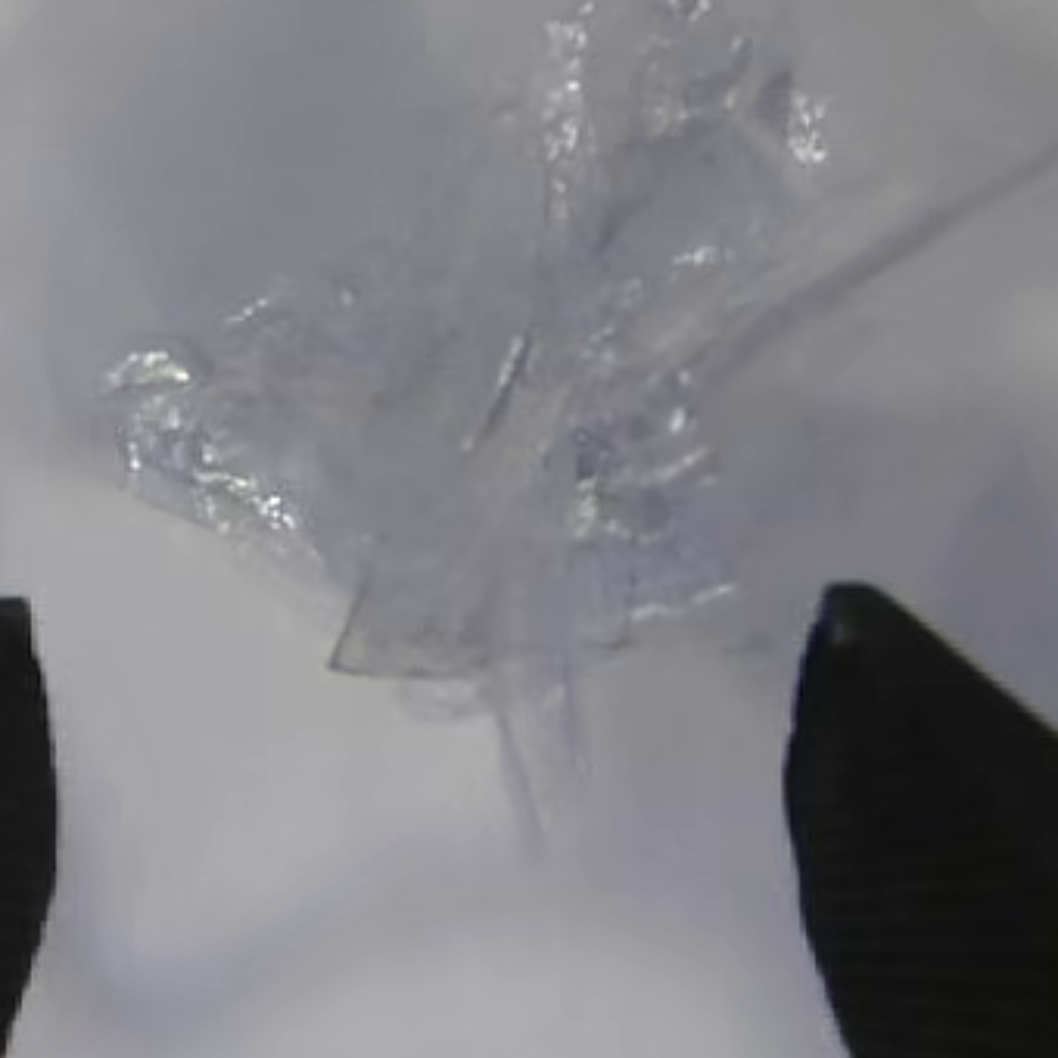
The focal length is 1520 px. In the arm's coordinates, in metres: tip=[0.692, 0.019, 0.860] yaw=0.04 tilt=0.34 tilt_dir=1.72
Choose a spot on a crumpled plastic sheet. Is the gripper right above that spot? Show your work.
Crumpled plastic sheet: at (514, 406)
Where the gripper would land: (421, 482)
Gap right in the image ~ 0.011 m
Gap up in the image ~ 0.010 m
Image right, in the arm's axes = (cos(yaw), sin(yaw)) = (cos(0.04), sin(0.04)) = (0.999, 0.040)
Image up, in the arm's axes = (-sin(yaw), cos(yaw)) = (-0.040, 0.999)
Move = gap right * image right + gap up * image up = 0.011 * (0.999, 0.040) + 0.010 * (-0.040, 0.999) = (0.011, 0.010) m
Target = tip + move = (0.692, 0.019) + (0.011, 0.010) = (0.703, 0.029) m
Length of the move = sqrt(0.011**2 + 0.010**2) = 0.015 m
Lined up (within 0.02 m)? 0.015 < 0.02, so yes
